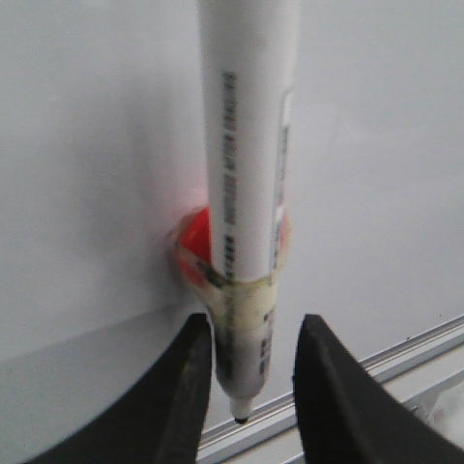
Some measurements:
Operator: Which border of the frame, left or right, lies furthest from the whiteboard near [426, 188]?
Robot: left
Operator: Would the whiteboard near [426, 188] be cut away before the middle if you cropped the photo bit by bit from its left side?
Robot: no
